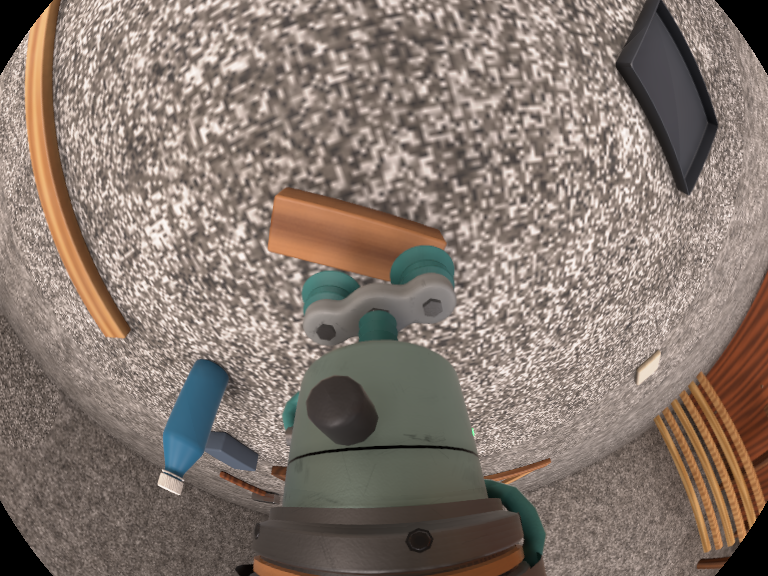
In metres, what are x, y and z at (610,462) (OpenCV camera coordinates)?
(2.000, 1.541, 1.346)

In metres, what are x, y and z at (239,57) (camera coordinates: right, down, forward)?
(-0.115, -0.183, 0.130)

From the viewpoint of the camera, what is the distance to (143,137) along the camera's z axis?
150 millimetres

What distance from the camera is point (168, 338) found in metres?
0.30

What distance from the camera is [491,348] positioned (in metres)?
0.33

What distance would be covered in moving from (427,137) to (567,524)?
2.63 metres

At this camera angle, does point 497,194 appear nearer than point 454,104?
No

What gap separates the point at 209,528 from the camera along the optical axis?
113.4 centimetres

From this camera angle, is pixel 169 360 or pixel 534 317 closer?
pixel 534 317

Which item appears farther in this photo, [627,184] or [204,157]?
[627,184]

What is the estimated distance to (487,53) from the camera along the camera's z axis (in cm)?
13.9

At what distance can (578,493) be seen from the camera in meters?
1.29

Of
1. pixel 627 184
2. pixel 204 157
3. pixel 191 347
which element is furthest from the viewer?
pixel 191 347

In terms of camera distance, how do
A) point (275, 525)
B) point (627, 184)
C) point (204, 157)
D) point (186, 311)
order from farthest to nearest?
point (186, 311) > point (627, 184) > point (204, 157) > point (275, 525)

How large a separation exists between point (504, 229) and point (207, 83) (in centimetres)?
30.0

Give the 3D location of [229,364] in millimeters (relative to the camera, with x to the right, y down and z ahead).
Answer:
(-225, 111, 329)

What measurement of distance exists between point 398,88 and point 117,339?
57.8 cm

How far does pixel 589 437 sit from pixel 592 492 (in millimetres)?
1472

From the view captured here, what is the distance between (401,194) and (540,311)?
230 millimetres

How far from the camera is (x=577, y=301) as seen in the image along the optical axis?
29.0 cm

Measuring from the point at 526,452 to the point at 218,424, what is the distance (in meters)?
0.90

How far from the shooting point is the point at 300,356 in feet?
1.05

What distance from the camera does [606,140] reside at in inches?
6.74
